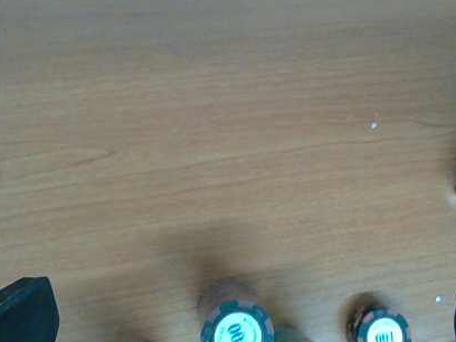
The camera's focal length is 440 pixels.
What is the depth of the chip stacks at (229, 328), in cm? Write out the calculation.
Actual size ≈ 3.9 cm
Edges: (201, 331), (272, 324)
Size in the image = √((272 − 201)² + (331 − 324)²) = 71 px
Depth = focal length × actual size ÷ size in the image = 440 × 3.9 ÷ 71 = 24.2 cm
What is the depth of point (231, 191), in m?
0.32
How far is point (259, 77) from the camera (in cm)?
33.6
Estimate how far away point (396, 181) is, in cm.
33.9
